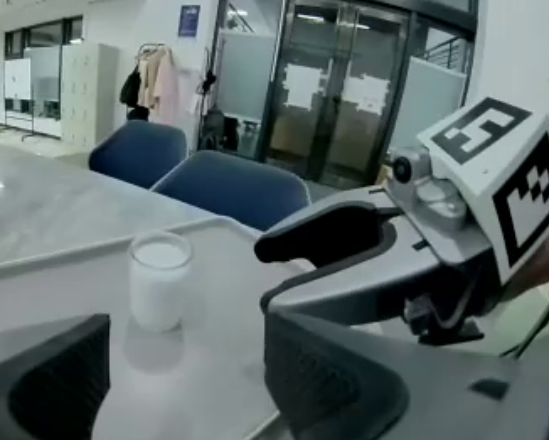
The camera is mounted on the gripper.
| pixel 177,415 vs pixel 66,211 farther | Pixel 66,211. |
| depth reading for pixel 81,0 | 2.5 metres. |
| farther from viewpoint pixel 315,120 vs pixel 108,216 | Pixel 315,120. |
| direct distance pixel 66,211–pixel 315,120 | 3.6 metres. |
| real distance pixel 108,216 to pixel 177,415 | 0.3 metres. |
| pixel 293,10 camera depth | 2.9 metres. |
